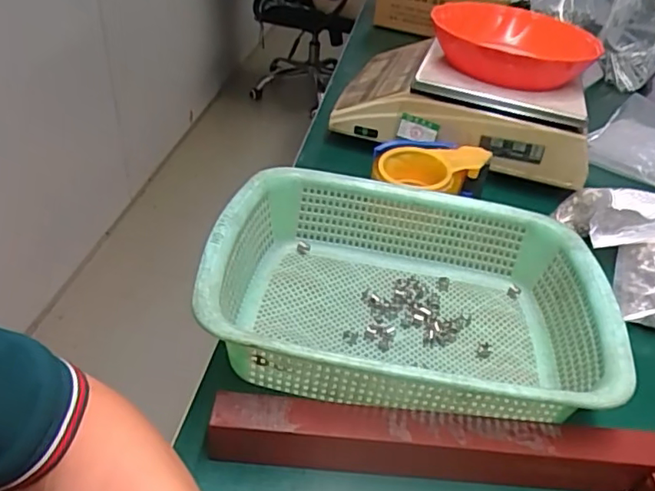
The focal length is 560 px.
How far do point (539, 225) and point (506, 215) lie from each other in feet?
0.099

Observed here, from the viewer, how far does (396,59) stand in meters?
0.804

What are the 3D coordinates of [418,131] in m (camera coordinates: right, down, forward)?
(0.111, -0.139, 0.676)

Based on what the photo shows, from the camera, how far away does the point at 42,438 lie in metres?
0.291

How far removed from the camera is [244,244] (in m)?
0.438

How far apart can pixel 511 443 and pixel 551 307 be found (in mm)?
165

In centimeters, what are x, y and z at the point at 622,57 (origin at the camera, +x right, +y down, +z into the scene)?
(55.6, -35.5, 101.9)

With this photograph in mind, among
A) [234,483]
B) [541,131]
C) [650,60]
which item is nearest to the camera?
[234,483]

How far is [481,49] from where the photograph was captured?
63.4cm

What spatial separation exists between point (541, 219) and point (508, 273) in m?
0.063

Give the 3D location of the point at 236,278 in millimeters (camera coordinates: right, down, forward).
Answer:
(-68, 25, 426)

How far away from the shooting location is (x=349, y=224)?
20.38 inches

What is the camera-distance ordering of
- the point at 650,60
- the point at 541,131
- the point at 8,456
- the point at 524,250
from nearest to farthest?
the point at 8,456 < the point at 524,250 < the point at 541,131 < the point at 650,60

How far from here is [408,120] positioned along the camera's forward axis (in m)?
0.676

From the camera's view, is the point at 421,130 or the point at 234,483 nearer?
the point at 234,483

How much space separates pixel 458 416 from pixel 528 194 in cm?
39.9

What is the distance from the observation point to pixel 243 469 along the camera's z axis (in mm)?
362

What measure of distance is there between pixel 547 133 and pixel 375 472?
1.466 feet

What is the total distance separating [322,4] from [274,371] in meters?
2.329

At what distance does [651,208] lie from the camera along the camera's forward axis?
1.923 ft

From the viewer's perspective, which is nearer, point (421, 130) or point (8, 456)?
point (8, 456)

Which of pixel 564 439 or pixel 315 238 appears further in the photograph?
pixel 315 238

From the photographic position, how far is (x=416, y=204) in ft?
1.645
